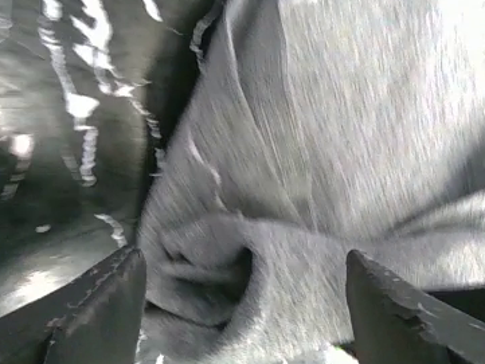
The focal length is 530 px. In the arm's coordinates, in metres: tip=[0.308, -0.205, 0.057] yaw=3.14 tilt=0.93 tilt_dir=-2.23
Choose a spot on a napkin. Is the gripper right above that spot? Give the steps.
Napkin: at (362, 136)
Going straight down, the gripper lands at: (173, 233)
Gap right in the image ≈ 0.103 m
Gap up in the image ≈ 0.030 m
Image right, in the arm's axes = (cos(yaw), sin(yaw)) = (cos(3.14), sin(3.14)) = (-1.000, 0.002)
Image up, in the arm's axes = (-sin(yaw), cos(yaw)) = (-0.002, -1.000)
Move = gap right × image right + gap up × image up = 0.103 × (-1.000, 0.002) + 0.030 × (-0.002, -1.000) = (-0.103, -0.030) m
New position = tip + move = (0.308, -0.205) + (-0.103, -0.030) = (0.205, -0.235) m
Length of the move = √((-0.103)² + (-0.030)²) = 0.107 m
Lined up (within 0.02 m)? 0.107 ≥ 0.02, so no
